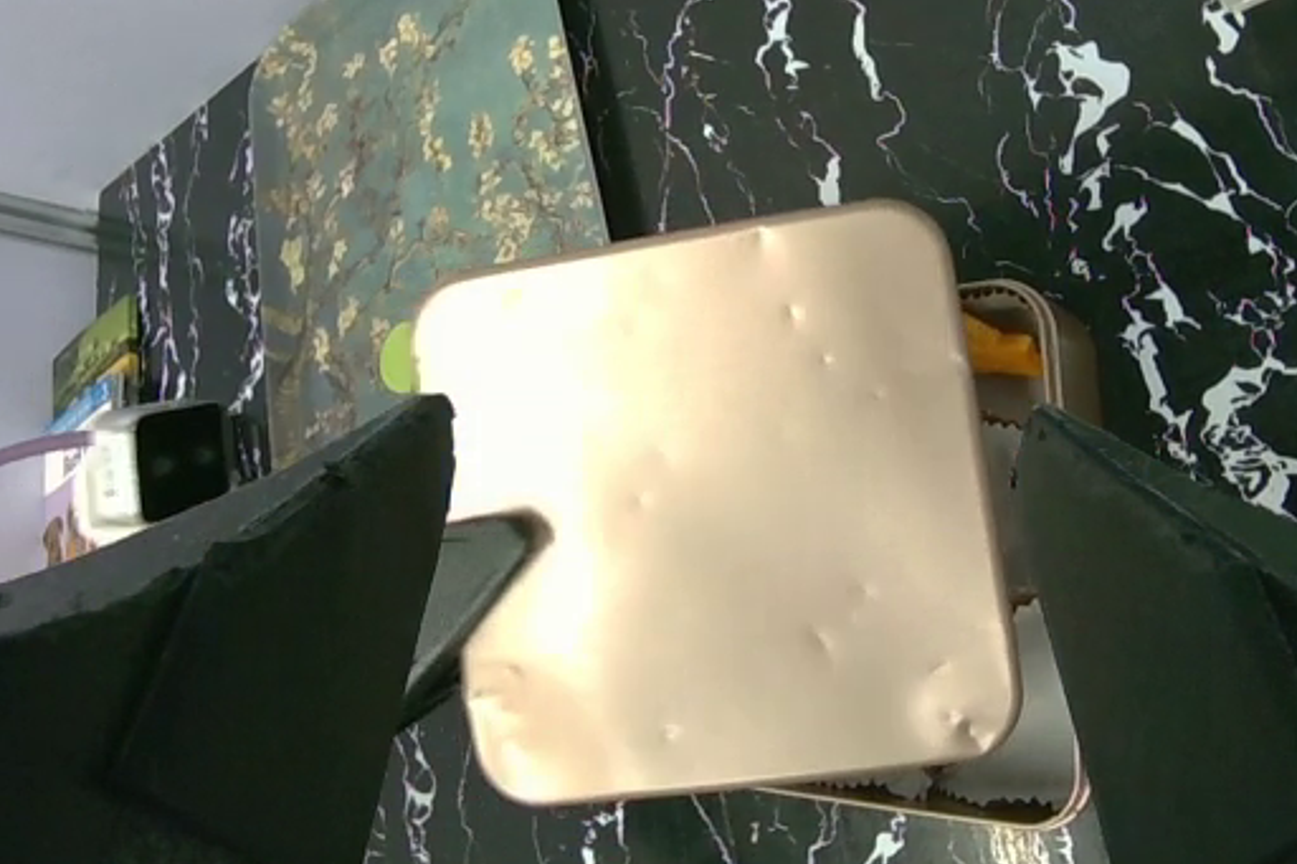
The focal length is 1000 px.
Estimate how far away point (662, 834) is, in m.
0.454
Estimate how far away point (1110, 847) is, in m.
0.112
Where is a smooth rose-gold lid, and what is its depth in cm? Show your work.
Location: (733, 416)
Edge pixels: (675, 237), (757, 783)
Size in pixels = sqrt((757 - 675)**2 + (783 - 237)**2) = 552 px
True size ~ 17.5 cm
Depth = focal length * true size / size in pixels = 1000 * 17.5 / 552 = 31.7 cm
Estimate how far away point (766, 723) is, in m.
0.311
